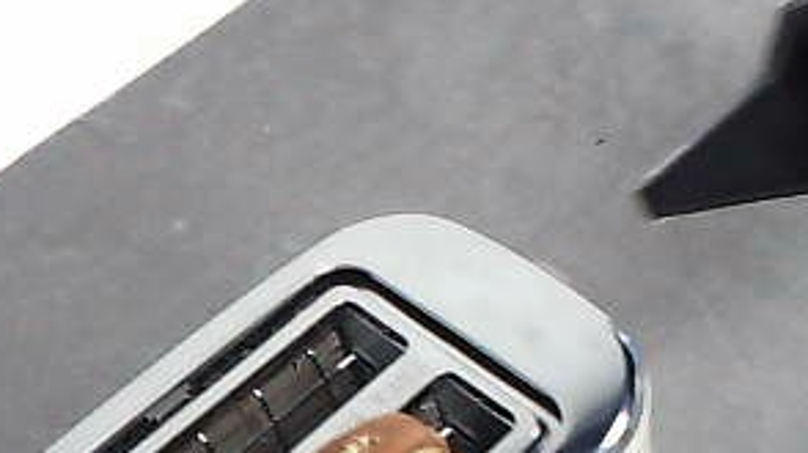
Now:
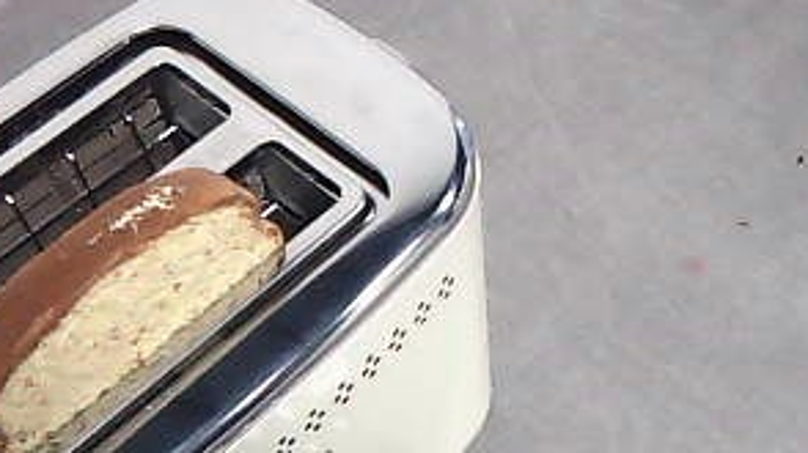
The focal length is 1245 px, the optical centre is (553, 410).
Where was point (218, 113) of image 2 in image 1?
[396, 346]
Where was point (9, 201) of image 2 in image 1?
[202, 439]
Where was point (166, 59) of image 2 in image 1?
[347, 297]
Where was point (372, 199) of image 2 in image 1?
[545, 424]
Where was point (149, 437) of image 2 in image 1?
out of view
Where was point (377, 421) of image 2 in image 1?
out of view
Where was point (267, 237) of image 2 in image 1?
out of view
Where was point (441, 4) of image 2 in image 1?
[590, 201]
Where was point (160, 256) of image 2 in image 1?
out of view
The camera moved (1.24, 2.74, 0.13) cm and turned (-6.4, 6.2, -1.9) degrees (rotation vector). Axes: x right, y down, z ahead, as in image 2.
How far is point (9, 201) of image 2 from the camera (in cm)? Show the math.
In image 1: (202, 439)
Lens distortion: small
With the camera's turn undone = (202, 439) rotated by (6.4, -6.2, 1.9) degrees = (51, 284)
Parallax in y = 284 − 201 = 83 px
Pixels from centre = 284 − 410 = -126 px
Depth = (focal length × move down − pixels from centre × move ahead) / parallax = (1245 × 2.74 − (-126) × 0.13) / 83 = (3411.3 − (-16.38)) / 83 = 3427.68 / 83 = 41.3 cm
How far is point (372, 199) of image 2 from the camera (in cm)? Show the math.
In image 1: (545, 424)
Lens distortion: small
With the camera's turn undone = (545, 424) rotated by (6.4, -6.2, 1.9) degrees = (411, 281)
Parallax in y = 281 − 199 = 82 px
Pixels from centre = 281 − 410 = -129 px
Depth = (focal length × move down − pixels from centre × move ahead) / parallax = (1245 × 2.74 − (-129) × 0.13) / 82 = (3411.3 − (-16.77)) / 82 = 3428.07 / 82 = 41.8 cm
